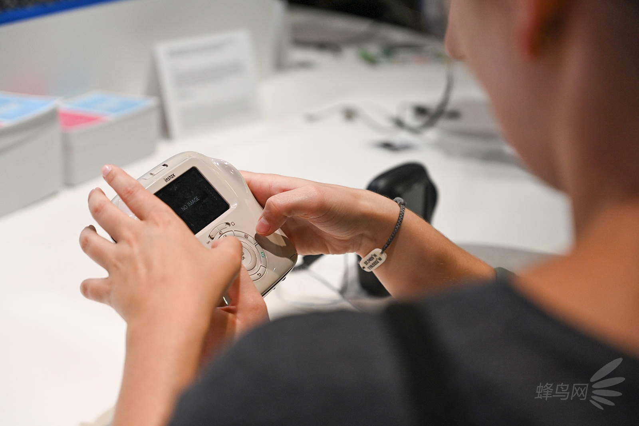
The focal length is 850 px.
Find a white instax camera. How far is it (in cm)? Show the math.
Position in the image: (219, 212)
Endpoints: (160, 164), (289, 270)
Apparent size = sqrt((289 - 160)^2 + (270 - 164)^2) = 167 px
True size ≈ 11.7 cm
Depth = focal length * true size / apparent size = 850 * 11.7 / 167 = 59.6 cm
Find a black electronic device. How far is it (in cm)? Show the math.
Position in the image: (415, 200)
Endpoints: (369, 293), (417, 164)
Apparent size = sqrt((417 - 369)^2 + (293 - 164)^2) = 138 px
True size ≈ 11.8 cm
Depth = focal length * true size / apparent size = 850 * 11.8 / 138 = 72.7 cm
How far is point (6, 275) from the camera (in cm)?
69.2
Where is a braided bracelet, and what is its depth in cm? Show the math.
Position in the image: (380, 253)
Endpoints: (367, 271), (405, 201)
Apparent size = sqrt((405 - 367)^2 + (271 - 201)^2) = 80 px
True size ≈ 6.0 cm
Depth = focal length * true size / apparent size = 850 * 6.0 / 80 = 63.8 cm
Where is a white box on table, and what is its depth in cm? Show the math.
Position in the image: (107, 132)
Endpoints: (63, 151), (159, 108)
Apparent size = sqrt((159 - 63)^2 + (151 - 108)^2) = 105 px
True size ≈ 10.9 cm
Depth = focal length * true size / apparent size = 850 * 10.9 / 105 = 88.2 cm
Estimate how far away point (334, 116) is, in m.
1.13
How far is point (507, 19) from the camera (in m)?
0.43
